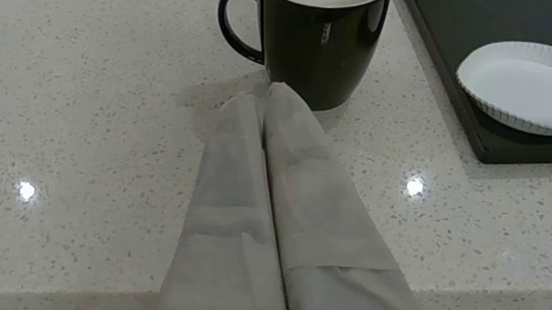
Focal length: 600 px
Q1. Guess how far the mug located at 321,23 is from the lens. In mm, please. Roughly is fine.
A1. Around 389 millimetres

Q2. Guess how far the surface at 10,86 is from the lens. In mm, please. Roughly is fine.
A2. Around 461 millimetres

Q3. Guess how far the surface at 374,84 is from the lens. In mm, please. Roughly is fine.
A3. Around 483 millimetres

Q4. Guess how far the surface at 408,245 is from the lens. In mm, please. Roughly is fine.
A4. Around 371 millimetres

Q5. Guess how far the surface at 131,142 is from the lens. In mm, please. Roughly is fine.
A5. Around 421 millimetres

Q6. Guess how far the surface at 450,267 is from the lens. In mm, please. Roughly is fine.
A6. Around 360 millimetres

